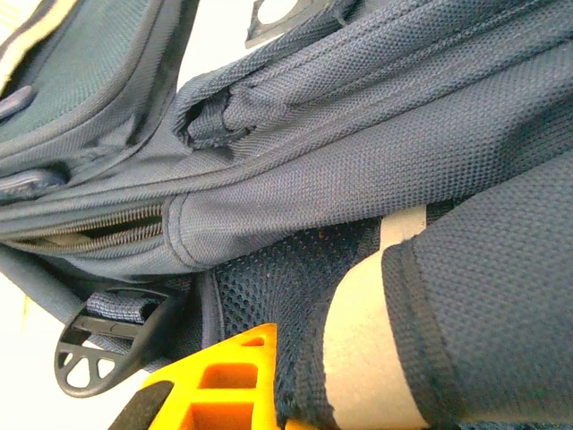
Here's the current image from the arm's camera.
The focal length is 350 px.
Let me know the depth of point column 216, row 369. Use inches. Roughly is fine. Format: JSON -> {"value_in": 3}
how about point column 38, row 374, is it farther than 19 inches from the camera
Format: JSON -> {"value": false}
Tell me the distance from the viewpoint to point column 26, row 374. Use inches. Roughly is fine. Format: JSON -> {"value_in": 14}
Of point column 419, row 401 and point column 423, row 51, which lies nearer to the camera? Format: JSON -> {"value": "point column 419, row 401"}
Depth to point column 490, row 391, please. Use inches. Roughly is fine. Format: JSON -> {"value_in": 2}
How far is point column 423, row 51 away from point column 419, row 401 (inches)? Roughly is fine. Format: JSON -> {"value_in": 3}
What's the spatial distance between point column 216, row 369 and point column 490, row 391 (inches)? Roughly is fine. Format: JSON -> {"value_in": 2}
